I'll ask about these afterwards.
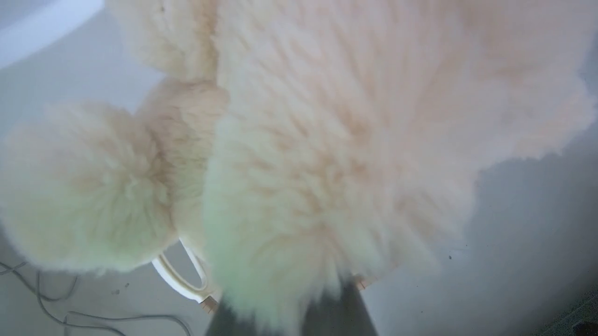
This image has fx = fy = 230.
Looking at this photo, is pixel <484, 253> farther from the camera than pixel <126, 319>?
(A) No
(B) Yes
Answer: (A)
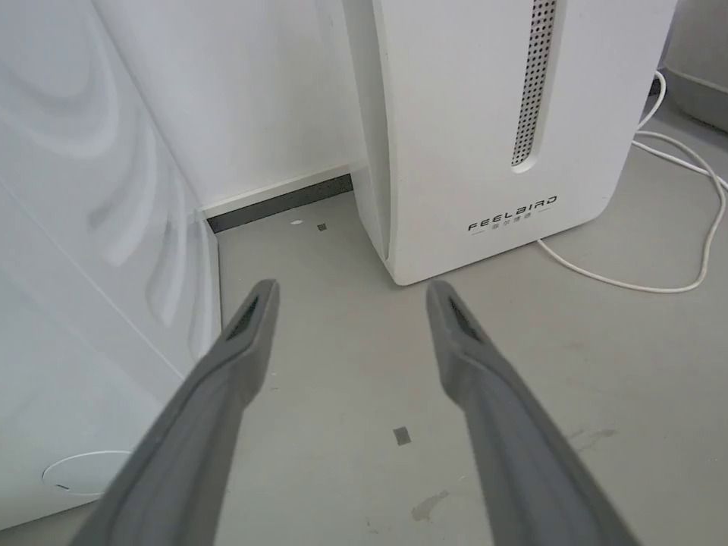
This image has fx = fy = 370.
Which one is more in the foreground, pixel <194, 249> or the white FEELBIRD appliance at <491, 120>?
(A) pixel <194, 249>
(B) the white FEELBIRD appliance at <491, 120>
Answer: (B)
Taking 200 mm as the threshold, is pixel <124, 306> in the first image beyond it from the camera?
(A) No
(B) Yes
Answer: (B)
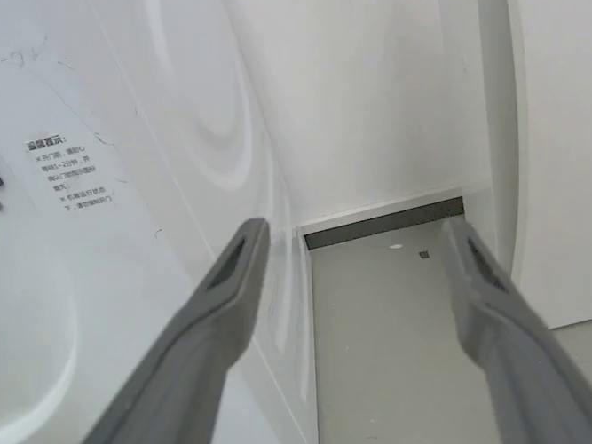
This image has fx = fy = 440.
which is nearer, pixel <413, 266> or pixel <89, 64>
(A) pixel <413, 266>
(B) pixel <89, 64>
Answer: (B)
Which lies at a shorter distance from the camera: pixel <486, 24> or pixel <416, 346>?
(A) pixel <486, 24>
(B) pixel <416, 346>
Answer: (A)
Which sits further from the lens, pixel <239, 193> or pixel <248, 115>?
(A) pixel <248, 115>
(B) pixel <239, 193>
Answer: (A)
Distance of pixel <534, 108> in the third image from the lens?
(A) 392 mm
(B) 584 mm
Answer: (A)
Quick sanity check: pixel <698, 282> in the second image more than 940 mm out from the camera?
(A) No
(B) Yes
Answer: (A)
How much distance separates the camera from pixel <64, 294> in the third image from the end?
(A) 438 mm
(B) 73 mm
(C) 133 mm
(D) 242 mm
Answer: (A)
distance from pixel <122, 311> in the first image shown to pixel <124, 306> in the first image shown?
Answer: 11 mm
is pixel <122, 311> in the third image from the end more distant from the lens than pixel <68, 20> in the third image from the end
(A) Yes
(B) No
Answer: (A)
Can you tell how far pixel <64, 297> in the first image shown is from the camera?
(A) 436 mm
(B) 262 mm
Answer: (A)
